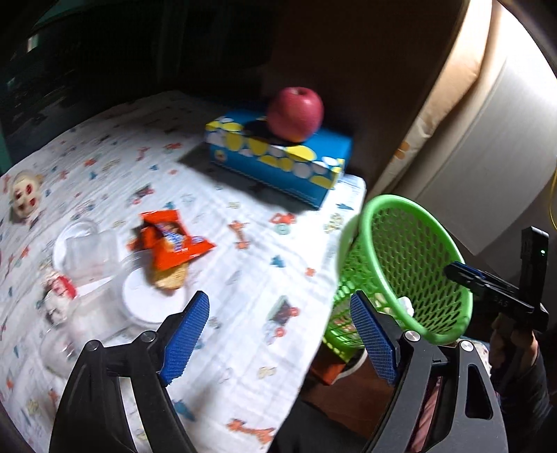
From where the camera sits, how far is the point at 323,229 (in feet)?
1.074

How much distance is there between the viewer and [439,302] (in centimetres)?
32.5

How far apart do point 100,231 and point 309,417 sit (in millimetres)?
433

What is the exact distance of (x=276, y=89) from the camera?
37.2 centimetres

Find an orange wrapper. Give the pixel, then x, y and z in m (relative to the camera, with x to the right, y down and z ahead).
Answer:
(171, 242), at (-0.115, 0.005, 0.210)

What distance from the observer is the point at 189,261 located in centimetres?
25.4

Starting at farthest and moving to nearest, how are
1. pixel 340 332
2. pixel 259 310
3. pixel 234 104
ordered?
pixel 234 104 → pixel 340 332 → pixel 259 310

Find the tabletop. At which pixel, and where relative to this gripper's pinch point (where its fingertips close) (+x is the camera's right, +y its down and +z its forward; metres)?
[243, 278], offset (-0.042, 0.016, 0.125)

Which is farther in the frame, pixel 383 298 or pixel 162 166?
pixel 162 166

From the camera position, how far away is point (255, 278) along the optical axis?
258 millimetres

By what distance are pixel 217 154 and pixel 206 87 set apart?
43.5cm

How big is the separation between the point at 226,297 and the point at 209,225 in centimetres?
10.8

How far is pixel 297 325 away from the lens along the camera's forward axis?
0.760 ft

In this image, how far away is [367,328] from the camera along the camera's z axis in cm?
9.0

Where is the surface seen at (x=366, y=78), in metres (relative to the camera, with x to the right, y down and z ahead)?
(0.158, -0.283, 0.282)

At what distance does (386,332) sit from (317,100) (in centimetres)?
30.8

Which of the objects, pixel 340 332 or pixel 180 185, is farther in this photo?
pixel 340 332

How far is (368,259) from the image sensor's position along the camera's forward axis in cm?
24.4

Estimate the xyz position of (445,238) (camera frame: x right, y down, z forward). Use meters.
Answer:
(0.342, 0.002, 0.339)
